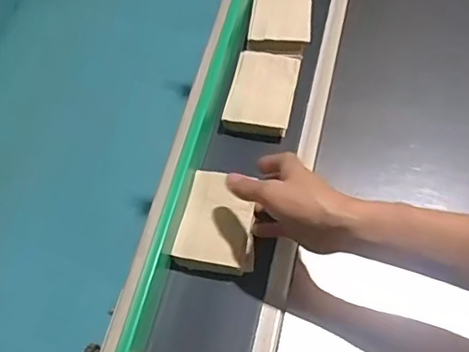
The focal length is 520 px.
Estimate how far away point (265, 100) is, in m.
0.60
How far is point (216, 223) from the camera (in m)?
0.53
